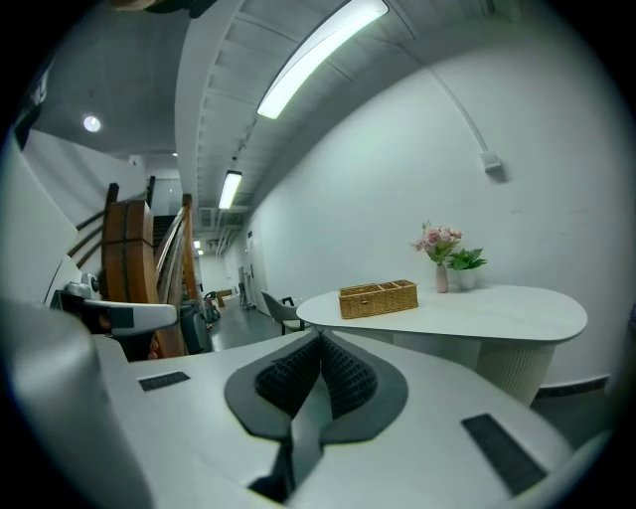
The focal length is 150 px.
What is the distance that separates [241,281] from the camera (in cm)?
415.8

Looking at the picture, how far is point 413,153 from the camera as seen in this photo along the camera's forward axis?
74.9 cm

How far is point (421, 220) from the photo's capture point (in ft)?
2.589

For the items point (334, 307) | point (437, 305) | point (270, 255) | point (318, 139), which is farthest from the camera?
point (270, 255)

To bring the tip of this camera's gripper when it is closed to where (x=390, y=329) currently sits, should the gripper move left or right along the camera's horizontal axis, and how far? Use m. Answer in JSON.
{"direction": "right", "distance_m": 0.225}

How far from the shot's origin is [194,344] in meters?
1.347

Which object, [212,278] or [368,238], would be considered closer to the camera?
[368,238]

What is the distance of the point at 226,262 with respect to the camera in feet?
15.702

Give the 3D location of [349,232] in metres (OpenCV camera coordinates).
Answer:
(0.235, -0.210, 1.220)

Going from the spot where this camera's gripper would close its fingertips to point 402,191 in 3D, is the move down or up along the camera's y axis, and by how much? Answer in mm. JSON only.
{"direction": "up", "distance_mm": 476}

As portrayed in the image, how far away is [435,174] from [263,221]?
266.6 centimetres

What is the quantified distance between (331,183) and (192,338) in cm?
232.5

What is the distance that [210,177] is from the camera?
85.43 inches

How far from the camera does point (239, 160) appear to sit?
1994 mm

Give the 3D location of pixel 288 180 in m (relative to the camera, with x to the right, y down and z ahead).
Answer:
(-0.435, -1.049, 1.898)

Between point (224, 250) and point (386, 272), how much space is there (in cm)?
523.3

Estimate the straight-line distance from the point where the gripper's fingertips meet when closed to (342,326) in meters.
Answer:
0.462

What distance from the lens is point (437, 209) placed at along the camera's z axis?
712 mm

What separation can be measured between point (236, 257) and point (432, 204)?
206.54 inches

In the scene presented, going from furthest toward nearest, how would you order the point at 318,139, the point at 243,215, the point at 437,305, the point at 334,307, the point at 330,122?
1. the point at 243,215
2. the point at 318,139
3. the point at 330,122
4. the point at 334,307
5. the point at 437,305

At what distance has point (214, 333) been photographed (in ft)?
7.732

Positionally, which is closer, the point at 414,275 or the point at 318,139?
the point at 414,275

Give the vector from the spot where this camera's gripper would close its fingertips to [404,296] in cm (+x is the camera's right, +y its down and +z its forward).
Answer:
(34.2, 10.3, 44.0)

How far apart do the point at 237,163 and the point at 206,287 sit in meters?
4.014

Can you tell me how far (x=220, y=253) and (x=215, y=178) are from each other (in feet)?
9.646

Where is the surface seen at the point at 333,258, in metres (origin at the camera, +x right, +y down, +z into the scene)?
(0.118, 0.013, 1.395)

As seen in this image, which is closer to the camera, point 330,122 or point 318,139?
point 330,122
